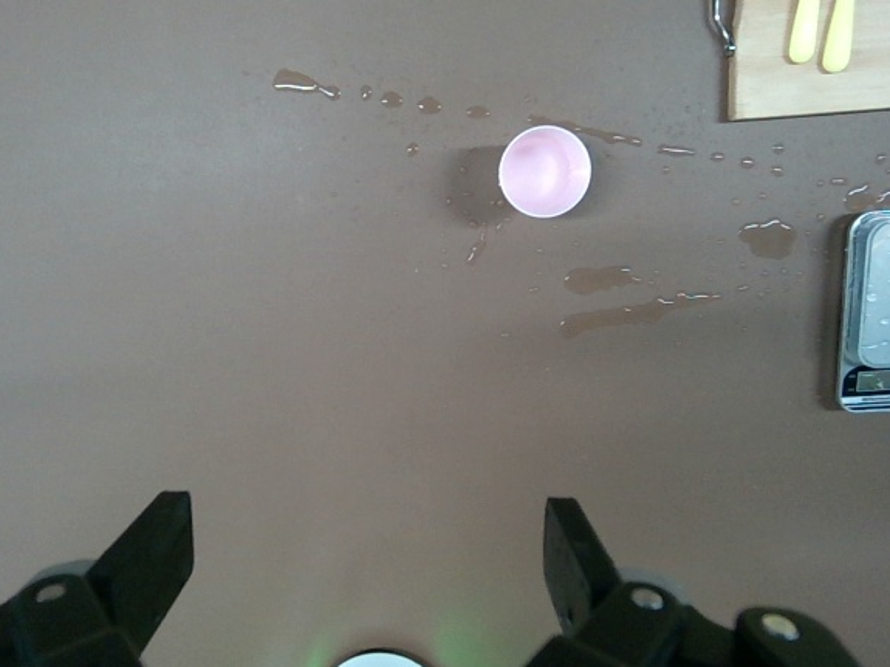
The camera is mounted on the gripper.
The pink cup is how far from the camera? Answer: 574 millimetres
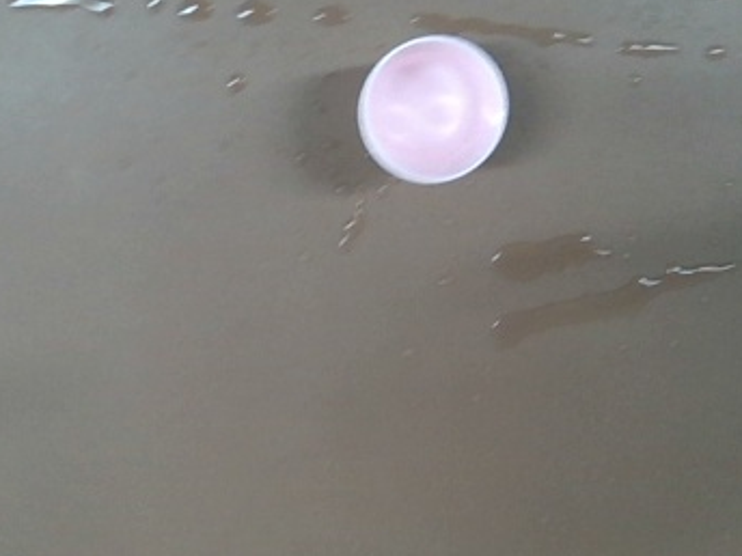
The cup is how far from the camera? Answer: 490 millimetres
